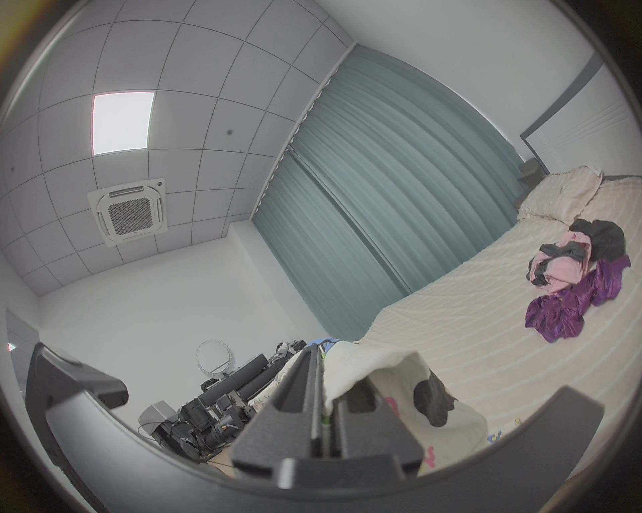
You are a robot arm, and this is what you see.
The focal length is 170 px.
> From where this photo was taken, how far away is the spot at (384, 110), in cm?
~140.8cm
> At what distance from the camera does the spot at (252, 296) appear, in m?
~2.814m
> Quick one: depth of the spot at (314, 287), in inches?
~105.5in
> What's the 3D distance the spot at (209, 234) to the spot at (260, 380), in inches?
~101.1in
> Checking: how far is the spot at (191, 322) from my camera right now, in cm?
~207.4cm
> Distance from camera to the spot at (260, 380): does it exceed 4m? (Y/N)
N
